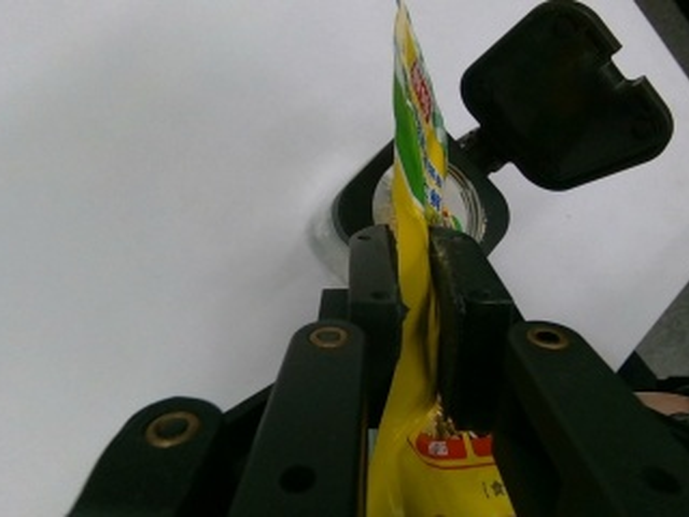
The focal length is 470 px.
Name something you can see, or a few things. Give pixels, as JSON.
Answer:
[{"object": "bag", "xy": [412, 162]}]

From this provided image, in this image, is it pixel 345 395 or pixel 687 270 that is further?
pixel 687 270

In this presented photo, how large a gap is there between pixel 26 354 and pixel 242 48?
0.209m

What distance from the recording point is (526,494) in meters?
0.066

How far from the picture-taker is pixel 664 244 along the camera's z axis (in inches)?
14.29

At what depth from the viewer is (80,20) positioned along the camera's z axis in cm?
26.5

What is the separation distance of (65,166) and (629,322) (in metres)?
0.395

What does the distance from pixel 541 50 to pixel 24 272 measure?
0.880 ft

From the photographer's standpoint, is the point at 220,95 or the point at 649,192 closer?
the point at 220,95

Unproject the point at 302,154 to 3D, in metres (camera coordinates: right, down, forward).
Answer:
(-0.026, -0.065, 0.292)

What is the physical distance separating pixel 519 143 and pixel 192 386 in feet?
0.710

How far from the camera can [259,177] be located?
0.934 ft

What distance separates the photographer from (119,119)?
0.874 feet

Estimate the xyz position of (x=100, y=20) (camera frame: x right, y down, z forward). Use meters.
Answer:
(-0.138, -0.134, 0.267)

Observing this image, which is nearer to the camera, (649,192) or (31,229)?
(31,229)

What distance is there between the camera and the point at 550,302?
33.3cm

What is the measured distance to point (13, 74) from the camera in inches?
10.01

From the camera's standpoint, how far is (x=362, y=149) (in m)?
0.303
